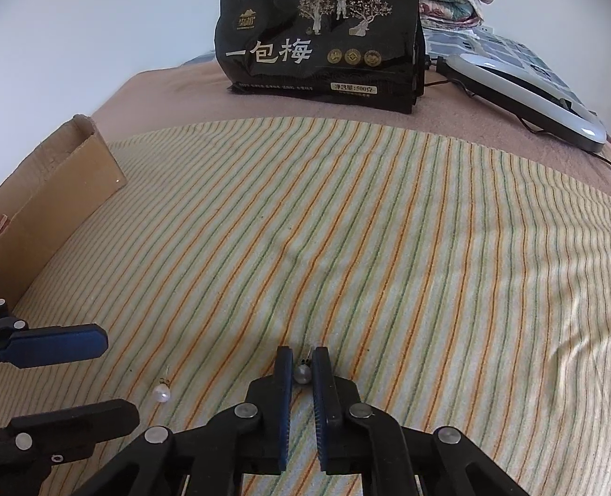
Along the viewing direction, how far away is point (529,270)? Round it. 0.12 m
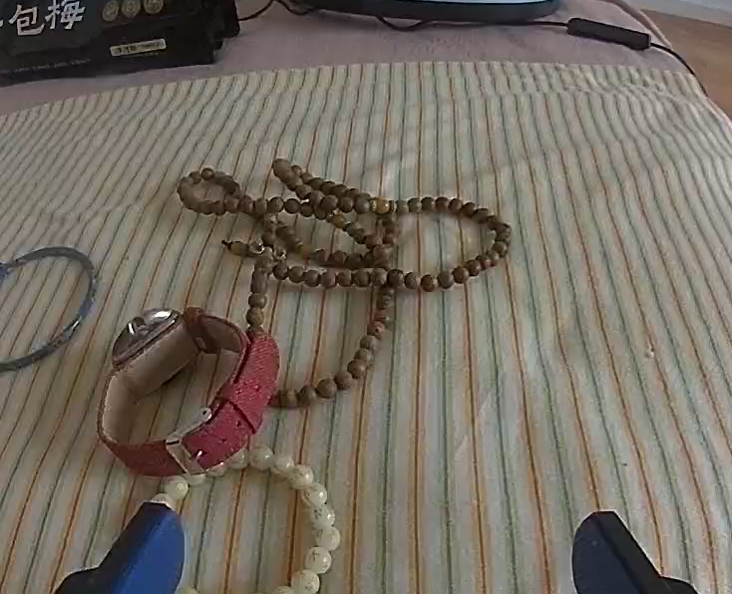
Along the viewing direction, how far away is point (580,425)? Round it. 0.19 m
